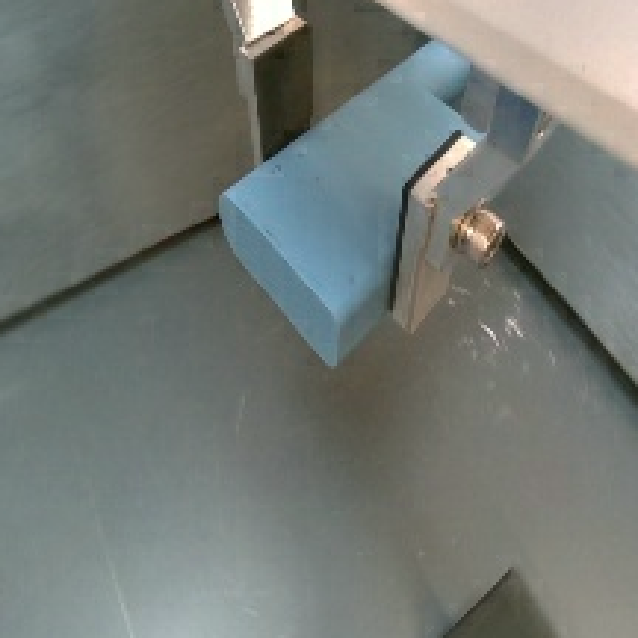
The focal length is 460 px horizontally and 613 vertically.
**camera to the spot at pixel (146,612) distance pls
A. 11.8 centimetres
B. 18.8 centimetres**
B

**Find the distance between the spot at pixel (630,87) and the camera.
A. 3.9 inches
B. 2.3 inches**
B

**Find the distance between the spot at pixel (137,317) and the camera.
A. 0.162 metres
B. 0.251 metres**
B

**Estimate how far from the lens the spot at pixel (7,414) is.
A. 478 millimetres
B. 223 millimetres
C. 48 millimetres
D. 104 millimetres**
B

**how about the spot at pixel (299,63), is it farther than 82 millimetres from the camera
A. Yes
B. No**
A

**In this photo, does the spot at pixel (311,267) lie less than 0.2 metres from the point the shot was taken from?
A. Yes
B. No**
A

